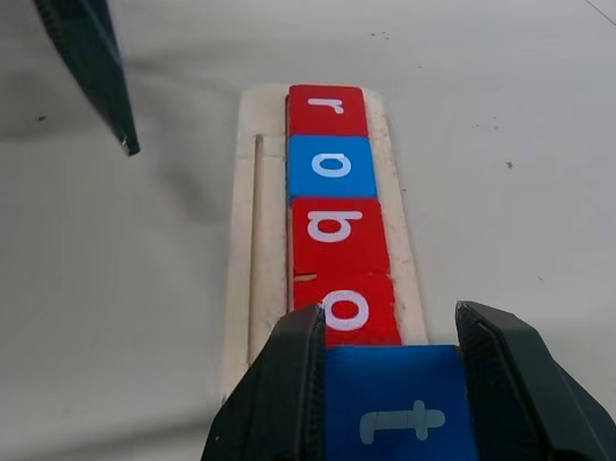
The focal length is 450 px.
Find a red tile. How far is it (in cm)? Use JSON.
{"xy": [321, 110], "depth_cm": 18.8}
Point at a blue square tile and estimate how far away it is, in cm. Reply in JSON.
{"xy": [400, 444], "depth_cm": 9.1}
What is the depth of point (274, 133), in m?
0.185
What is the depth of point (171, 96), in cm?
19.9
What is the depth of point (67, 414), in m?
0.125
